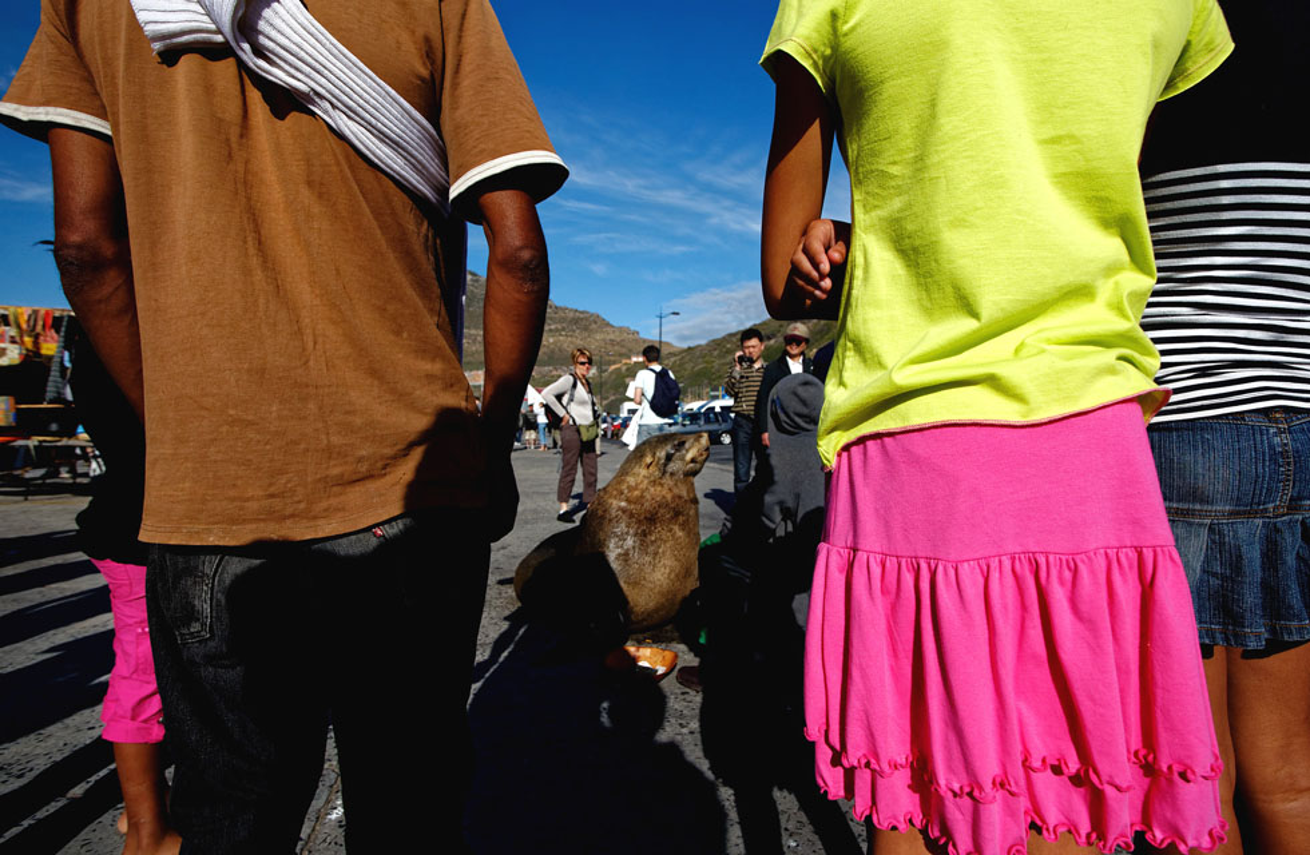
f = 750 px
how much deeper in the frame is the brown fur seal located at <642, 528> than the point at <964, 234>
(Unit: mm) Answer in JSON. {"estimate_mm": 1884}
Judge whether the point at <941, 677> lies more than 2200 mm away from the camera. Answer in JSON. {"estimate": false}
Estimate the distance from the camera to the pink pants. (Unit: mm) Answer in JSON. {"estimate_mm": 1555}
Tell me the distance from the camera to the point at <1274, 52>. (Unit: mm) Answer in JSON. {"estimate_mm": 1045}
Say how far the brown fur seal located at <642, 528> is from the pink pants located at <130, 660>. (Unit: mm) Answer in JSON. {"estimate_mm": 1638}
